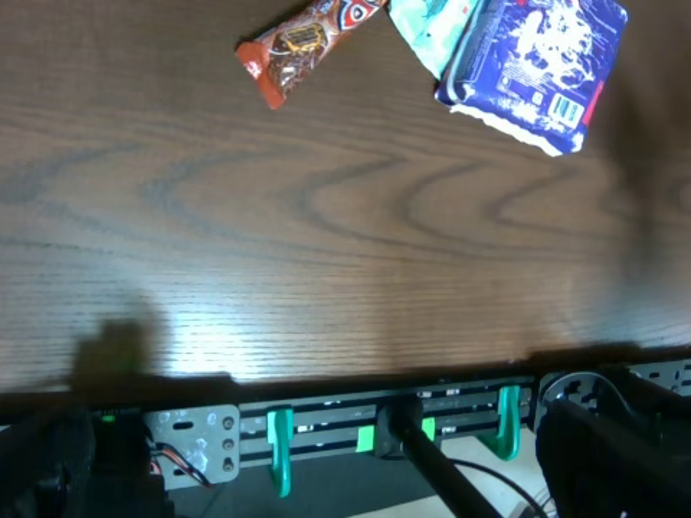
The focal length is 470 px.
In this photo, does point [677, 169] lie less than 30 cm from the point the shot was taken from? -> no
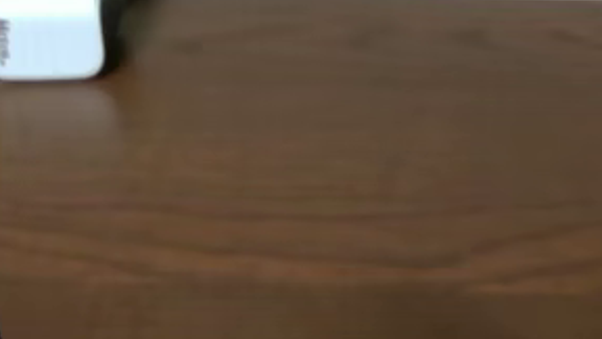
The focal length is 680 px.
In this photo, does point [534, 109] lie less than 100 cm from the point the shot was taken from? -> yes
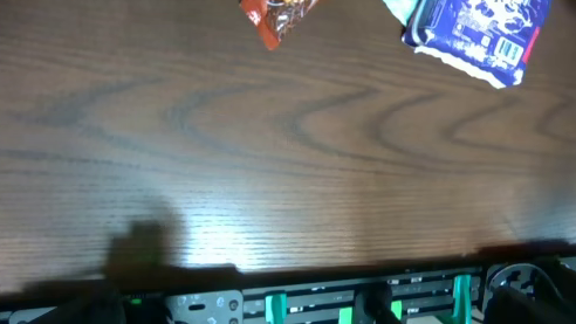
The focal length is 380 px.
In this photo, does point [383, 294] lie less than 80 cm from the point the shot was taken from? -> yes
